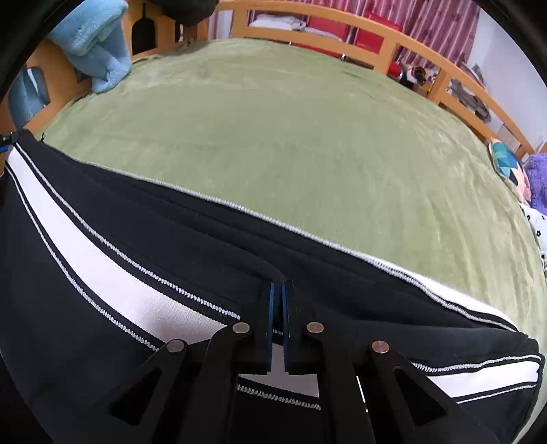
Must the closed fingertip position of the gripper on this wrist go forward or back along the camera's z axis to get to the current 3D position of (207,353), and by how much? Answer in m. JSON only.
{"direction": "back", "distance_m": 0.068}

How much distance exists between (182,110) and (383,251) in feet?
1.083

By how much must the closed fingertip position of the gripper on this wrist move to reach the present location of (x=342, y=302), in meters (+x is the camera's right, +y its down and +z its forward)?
(0.042, 0.010, 0.002)

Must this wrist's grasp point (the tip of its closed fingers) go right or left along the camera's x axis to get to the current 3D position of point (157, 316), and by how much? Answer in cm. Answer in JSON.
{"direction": "left", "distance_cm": 7.6}

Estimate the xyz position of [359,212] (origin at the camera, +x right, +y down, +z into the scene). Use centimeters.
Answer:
(7.9, -1.9, 19.5)

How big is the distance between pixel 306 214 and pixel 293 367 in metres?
0.137

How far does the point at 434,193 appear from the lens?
244 mm

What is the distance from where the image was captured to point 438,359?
0.104 meters

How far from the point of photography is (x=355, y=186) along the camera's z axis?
0.215 meters

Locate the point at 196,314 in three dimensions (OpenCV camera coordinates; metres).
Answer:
(-0.049, 0.049, 0.114)

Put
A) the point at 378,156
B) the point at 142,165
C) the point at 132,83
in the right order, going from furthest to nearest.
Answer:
1. the point at 132,83
2. the point at 378,156
3. the point at 142,165

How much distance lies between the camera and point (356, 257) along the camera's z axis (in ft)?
0.477

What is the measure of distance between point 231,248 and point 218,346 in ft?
0.255

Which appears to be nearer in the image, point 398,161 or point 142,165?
point 142,165

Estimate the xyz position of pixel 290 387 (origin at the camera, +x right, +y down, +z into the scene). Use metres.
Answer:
(0.008, 0.091, 0.100)

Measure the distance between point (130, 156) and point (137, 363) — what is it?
0.222 meters

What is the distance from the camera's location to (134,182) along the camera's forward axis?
15.9 centimetres

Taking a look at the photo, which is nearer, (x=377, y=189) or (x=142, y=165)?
(x=142, y=165)

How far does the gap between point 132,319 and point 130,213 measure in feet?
0.278

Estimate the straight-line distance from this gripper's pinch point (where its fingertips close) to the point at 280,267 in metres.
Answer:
0.016

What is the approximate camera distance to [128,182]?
0.522ft

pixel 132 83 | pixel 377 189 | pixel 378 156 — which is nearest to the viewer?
pixel 377 189

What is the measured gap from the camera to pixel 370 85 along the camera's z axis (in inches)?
19.27

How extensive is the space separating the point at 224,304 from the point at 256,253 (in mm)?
40

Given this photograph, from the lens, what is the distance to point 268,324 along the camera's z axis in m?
0.081

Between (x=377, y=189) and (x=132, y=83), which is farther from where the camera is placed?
(x=132, y=83)

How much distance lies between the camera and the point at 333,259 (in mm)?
142
